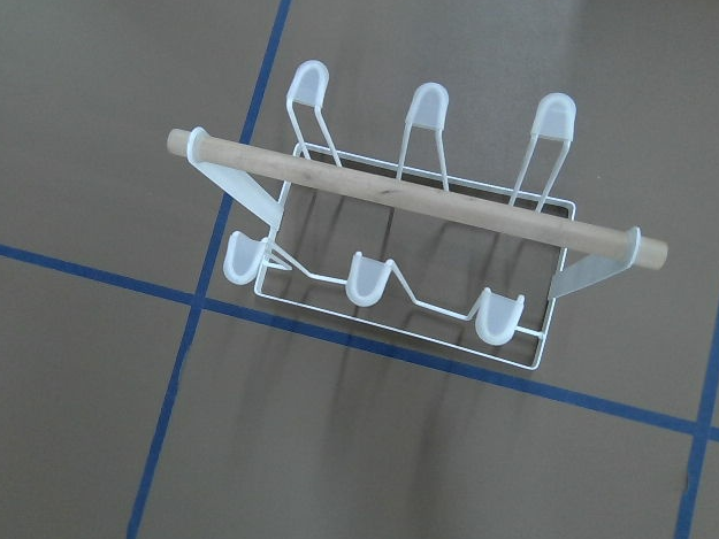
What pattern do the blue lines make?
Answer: A grid of crossing lines
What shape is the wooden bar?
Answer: A long, straight cylinder
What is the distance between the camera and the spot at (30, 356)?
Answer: Looks like 46 cm.
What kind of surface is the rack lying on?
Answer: A flat grey-brown surface, like a tiled floor
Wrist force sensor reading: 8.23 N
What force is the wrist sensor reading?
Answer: The wrist force sensor reads 8.23 N.
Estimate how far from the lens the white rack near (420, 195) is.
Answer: The depth is 25 cm.
